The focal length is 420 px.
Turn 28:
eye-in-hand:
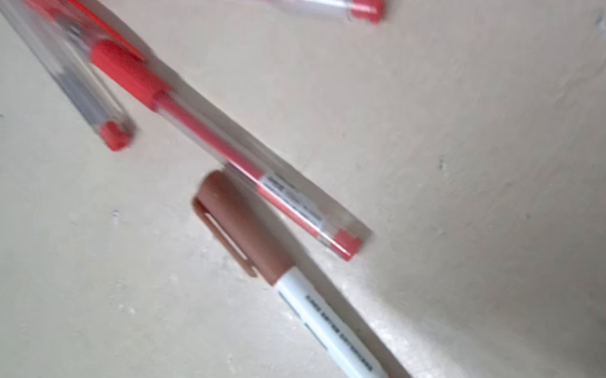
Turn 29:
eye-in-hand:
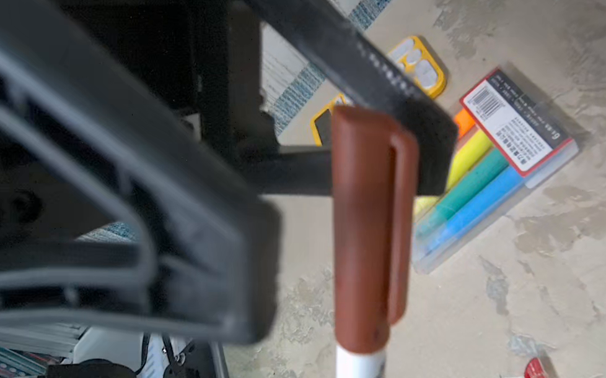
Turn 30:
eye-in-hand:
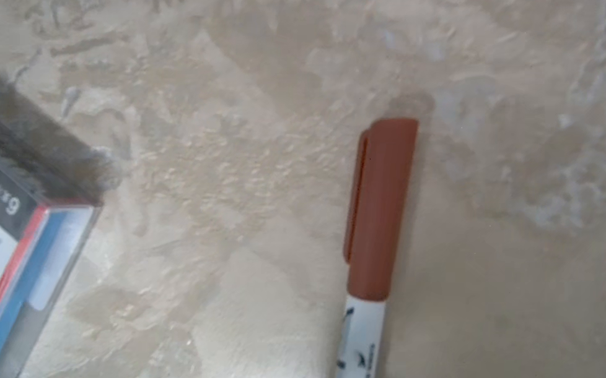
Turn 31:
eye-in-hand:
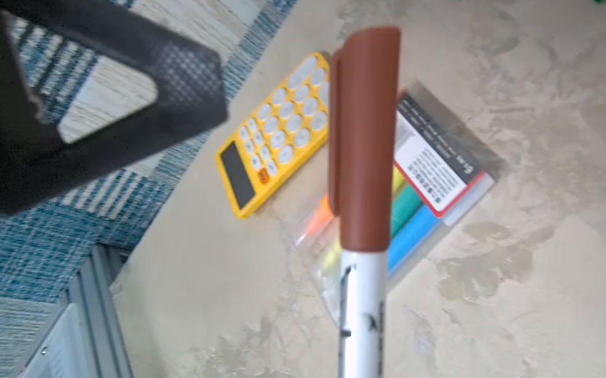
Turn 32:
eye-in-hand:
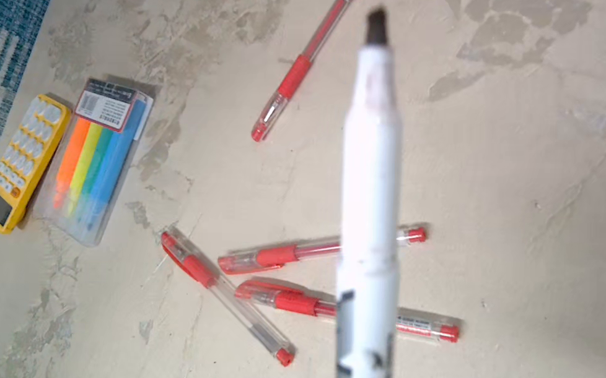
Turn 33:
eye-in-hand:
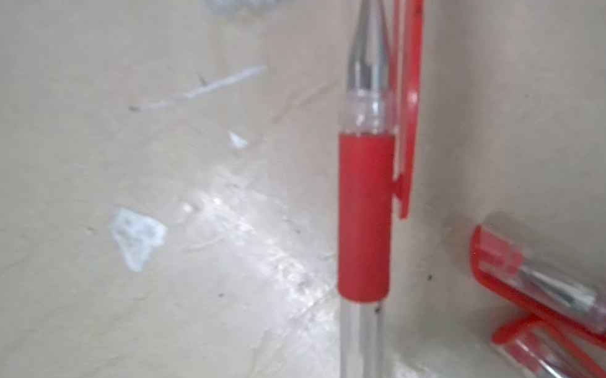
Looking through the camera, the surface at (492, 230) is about 4 inches away.
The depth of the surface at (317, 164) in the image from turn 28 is 6 inches.
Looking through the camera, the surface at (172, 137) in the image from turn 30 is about 5 inches away.
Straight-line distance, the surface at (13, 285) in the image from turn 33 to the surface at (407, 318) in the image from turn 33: 5 inches.
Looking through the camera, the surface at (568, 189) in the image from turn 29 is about 10 inches away.
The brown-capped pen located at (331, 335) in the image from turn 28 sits 6 inches from the camera.
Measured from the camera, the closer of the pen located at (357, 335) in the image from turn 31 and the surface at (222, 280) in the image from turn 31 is the pen located at (357, 335) in the image from turn 31.
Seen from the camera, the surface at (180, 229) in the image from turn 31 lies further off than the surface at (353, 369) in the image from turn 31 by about 15 inches.
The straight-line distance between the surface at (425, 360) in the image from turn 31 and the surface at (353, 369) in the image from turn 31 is 7 inches.
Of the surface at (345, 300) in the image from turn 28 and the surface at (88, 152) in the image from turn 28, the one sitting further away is the surface at (88, 152) in the image from turn 28.
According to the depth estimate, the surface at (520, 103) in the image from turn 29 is 12 inches from the camera.
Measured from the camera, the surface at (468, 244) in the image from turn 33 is 4 inches away.
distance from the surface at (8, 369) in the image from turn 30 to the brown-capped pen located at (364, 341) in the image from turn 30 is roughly 5 inches
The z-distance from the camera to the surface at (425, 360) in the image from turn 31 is 10 inches.
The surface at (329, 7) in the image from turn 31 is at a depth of 16 inches.
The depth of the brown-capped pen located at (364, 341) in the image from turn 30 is 4 inches.
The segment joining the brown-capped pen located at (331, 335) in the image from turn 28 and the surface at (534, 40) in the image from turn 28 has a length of 4 inches.
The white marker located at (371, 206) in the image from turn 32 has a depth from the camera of 2 inches.
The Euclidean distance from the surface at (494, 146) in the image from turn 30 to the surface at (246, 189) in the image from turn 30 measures 3 inches.
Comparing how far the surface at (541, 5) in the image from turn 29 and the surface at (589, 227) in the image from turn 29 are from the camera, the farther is the surface at (541, 5) in the image from turn 29.
